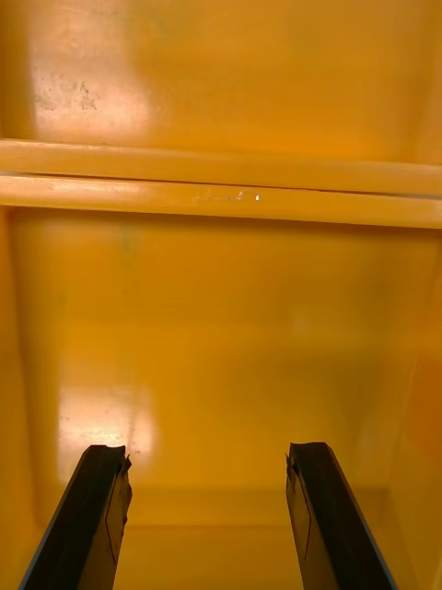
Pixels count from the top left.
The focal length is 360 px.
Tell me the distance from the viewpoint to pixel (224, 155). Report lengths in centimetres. 17.6
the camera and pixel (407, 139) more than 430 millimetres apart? no
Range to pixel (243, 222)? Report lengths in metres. 0.246
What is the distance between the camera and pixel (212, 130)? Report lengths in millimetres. 230
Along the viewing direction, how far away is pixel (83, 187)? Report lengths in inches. 6.9
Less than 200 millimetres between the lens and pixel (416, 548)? no
